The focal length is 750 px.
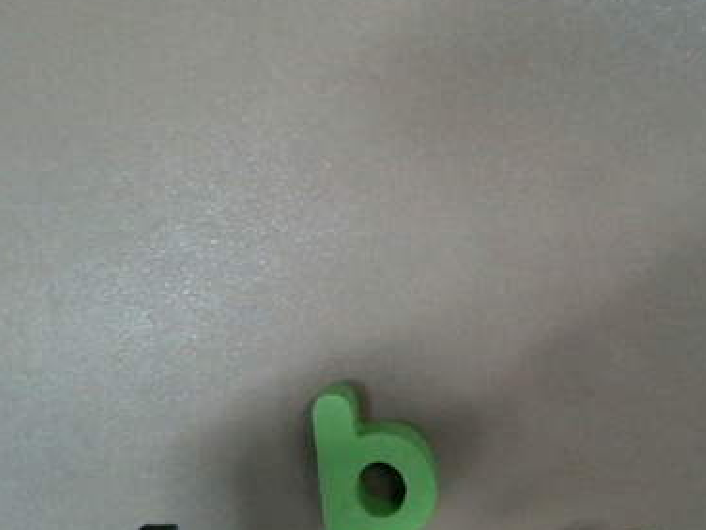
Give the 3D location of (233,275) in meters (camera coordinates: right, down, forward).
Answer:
(-0.025, 0.002, 0.161)

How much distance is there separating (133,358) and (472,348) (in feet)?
0.240

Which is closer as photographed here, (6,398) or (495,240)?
(495,240)

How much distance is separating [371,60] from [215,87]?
0.105 feet

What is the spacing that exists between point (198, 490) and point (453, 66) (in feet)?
0.349

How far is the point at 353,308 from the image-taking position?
157 mm

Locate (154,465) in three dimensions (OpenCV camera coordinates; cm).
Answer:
(-4.3, 4.4, 16.9)

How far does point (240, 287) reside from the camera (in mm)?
161

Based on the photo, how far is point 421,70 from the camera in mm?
149

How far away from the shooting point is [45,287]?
167mm

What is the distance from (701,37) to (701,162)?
2.4cm

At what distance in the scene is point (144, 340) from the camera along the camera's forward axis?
16.6 cm

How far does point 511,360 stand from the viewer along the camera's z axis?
0.153m

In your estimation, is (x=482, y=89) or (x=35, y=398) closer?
(x=482, y=89)

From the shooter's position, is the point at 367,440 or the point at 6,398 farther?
the point at 6,398

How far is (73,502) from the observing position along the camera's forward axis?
0.173 metres

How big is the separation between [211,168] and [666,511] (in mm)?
121

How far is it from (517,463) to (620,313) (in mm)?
39

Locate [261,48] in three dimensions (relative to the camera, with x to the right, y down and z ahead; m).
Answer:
(-0.018, -0.043, 0.153)

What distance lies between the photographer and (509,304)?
0.499ft

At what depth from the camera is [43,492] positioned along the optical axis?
174mm
